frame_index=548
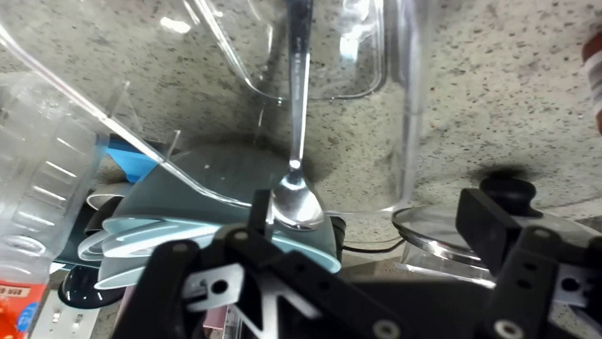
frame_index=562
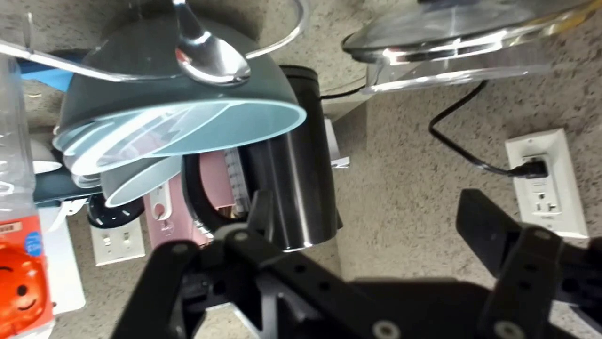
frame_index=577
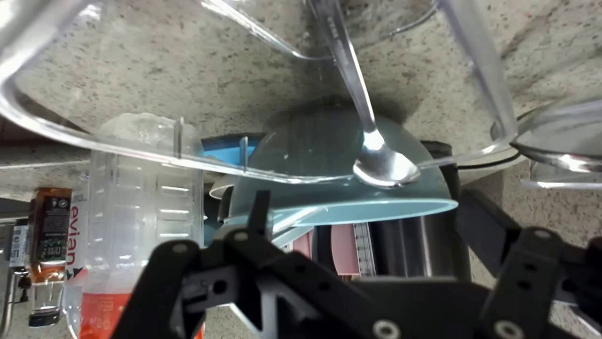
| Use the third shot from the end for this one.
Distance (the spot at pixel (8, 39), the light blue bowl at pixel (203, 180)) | 161mm. |
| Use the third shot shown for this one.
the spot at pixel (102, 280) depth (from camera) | 269mm. |
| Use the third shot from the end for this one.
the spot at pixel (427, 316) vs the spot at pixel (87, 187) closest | The spot at pixel (427, 316). |
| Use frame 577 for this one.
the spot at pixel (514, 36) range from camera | 223mm. |
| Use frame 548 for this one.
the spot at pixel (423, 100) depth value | 232mm. |
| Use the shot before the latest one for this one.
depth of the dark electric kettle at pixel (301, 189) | 472mm. |
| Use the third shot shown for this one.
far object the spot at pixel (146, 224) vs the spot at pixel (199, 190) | The spot at pixel (199, 190). |
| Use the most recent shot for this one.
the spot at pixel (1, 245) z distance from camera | 774mm. |
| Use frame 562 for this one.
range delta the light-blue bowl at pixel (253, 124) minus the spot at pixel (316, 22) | 63mm. |
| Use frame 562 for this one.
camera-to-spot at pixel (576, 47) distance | 326mm. |
